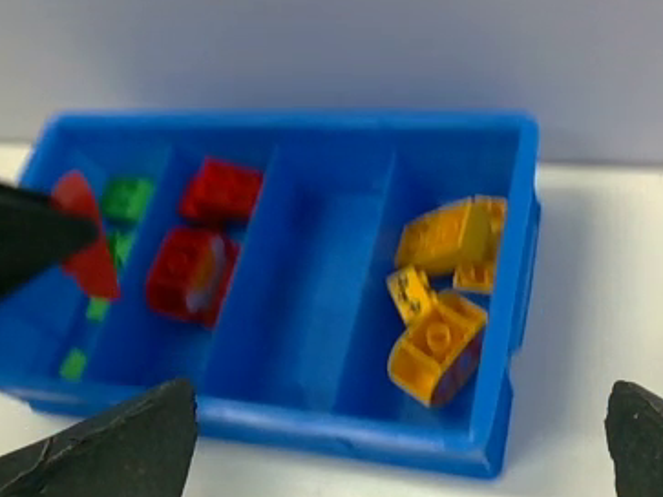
Question: Which direction and how far sideways to align the fingertips with the blue plastic tray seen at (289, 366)? Tell me briefly.
Answer: Probably 0.083 m left.

Question: Could you tell me how far to the left or right the small red lego seen at (187, 284) is from the fingers? Tell me briefly.
Answer: 0.149 m left.

Question: Along the viewing direction, how far away is the blue plastic tray? Tell me briefly.
Answer: Maybe 0.468 m.

Question: What is the remaining forward travel for the fingers to reach the small red lego seen at (187, 284)? Tell me briefly.
Answer: 0.227 m ahead.

